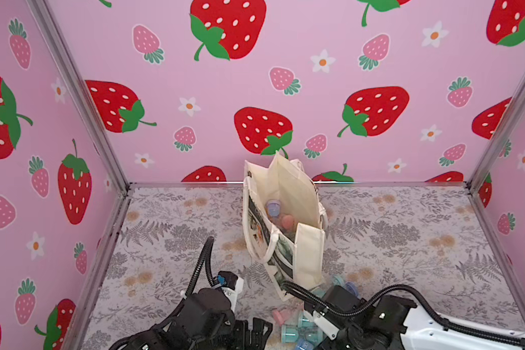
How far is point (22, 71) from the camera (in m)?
0.793
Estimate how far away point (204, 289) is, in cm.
58.9
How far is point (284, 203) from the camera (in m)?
1.088
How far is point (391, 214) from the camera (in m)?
1.157
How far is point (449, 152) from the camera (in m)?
1.180
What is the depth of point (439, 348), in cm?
51.8
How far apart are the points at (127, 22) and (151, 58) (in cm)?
9.2
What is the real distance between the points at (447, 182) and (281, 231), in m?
0.768
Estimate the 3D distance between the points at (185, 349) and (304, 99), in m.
0.750
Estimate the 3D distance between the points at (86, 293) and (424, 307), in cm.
90.4
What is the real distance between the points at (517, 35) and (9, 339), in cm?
132.3
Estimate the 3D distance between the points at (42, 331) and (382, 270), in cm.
86.5
